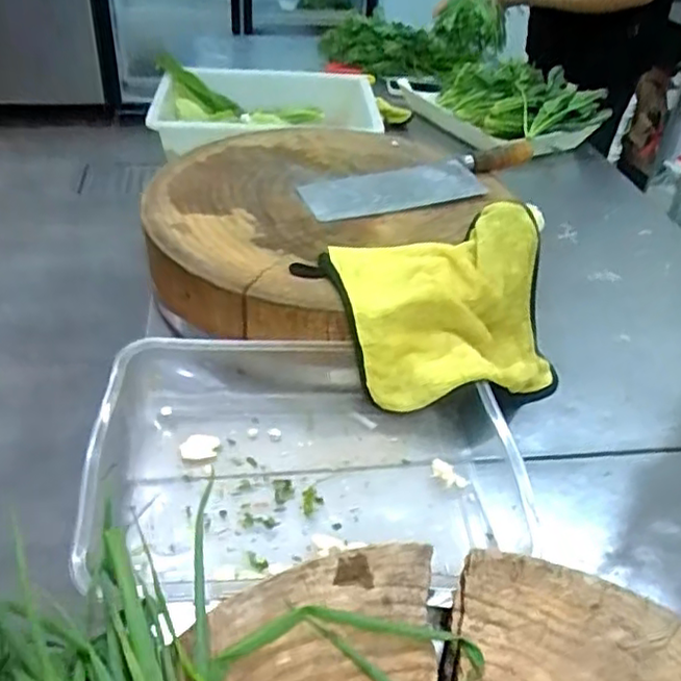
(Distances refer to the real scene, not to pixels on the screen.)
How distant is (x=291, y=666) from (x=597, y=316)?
1.985 feet

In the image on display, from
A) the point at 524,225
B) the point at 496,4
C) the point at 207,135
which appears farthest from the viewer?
the point at 496,4

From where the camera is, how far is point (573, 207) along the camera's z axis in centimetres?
125.5

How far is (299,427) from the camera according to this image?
0.662 m

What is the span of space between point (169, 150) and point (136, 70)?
146.7 cm

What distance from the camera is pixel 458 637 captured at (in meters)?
0.403

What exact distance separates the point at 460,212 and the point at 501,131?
1.217 ft

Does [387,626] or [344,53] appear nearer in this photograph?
[387,626]

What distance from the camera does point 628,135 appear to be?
2283mm

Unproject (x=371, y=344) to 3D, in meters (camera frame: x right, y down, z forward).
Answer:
(0.029, 0.003, 0.651)

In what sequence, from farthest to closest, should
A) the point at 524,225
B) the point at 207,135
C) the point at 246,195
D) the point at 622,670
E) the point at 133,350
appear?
the point at 207,135 > the point at 246,195 > the point at 524,225 > the point at 133,350 > the point at 622,670

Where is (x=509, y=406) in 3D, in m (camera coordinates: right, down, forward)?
(0.172, 0.067, 0.701)

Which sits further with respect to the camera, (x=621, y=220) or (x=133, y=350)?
(x=621, y=220)

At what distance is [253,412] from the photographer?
0.666m

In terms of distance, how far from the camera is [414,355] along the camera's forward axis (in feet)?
2.184

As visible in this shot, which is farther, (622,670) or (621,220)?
(621,220)

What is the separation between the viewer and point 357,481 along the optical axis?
0.613 m

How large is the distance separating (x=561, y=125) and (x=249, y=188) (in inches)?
22.27

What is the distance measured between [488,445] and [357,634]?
0.933 ft

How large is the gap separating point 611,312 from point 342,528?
47.1 centimetres

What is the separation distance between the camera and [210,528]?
1.843 feet

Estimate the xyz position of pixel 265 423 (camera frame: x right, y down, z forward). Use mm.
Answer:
(-73, 80, 664)

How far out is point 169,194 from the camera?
798 millimetres
